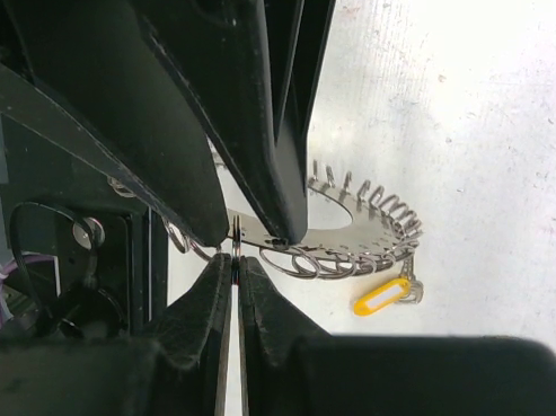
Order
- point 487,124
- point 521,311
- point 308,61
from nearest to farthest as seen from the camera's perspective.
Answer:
point 308,61 < point 487,124 < point 521,311

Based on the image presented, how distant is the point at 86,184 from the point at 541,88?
34.9 cm

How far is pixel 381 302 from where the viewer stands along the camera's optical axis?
357 millimetres

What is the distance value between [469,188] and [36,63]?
1.036 feet

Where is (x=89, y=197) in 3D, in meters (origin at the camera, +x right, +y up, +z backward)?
(-0.163, 0.009, -0.373)

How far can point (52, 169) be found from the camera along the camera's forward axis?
36.8 cm

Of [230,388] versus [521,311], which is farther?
[230,388]

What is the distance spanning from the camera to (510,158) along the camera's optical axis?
12.68 inches

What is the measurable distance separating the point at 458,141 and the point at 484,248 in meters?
0.085

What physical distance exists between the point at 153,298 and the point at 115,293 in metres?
0.034

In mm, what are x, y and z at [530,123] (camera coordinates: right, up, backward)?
(171, 58, -313)

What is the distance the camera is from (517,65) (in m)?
0.303

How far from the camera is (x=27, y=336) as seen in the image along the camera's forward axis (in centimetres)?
27.9

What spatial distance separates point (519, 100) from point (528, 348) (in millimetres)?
321

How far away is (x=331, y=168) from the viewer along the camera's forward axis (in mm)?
340

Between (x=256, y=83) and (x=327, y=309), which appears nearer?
(x=256, y=83)

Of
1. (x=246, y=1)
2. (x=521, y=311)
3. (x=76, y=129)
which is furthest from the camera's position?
(x=521, y=311)

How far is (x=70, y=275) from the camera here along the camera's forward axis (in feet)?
1.277

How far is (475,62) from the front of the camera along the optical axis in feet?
1.003

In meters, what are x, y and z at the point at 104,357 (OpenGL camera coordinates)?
(-0.013, -0.011, -0.032)

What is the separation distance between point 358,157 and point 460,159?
7.2 cm

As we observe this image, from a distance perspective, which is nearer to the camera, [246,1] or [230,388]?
[246,1]

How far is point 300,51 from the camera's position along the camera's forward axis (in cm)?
11.4
